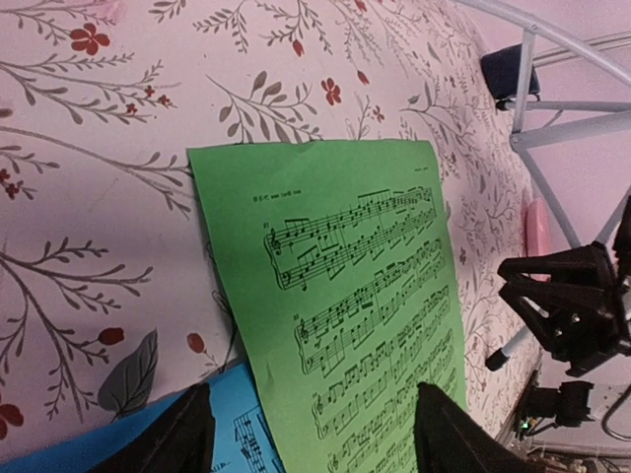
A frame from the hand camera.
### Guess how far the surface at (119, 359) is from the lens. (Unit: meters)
Its depth is about 0.090 meters.

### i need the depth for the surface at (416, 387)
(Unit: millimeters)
I'd say 212 millimeters.

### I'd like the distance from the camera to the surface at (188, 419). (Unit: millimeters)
74 millimeters or so.

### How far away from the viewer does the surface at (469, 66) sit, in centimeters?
It's about 41.3 centimeters away.

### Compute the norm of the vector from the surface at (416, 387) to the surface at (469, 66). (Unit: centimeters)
Estimated: 43.4 centimeters.

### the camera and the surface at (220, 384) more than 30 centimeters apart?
nope

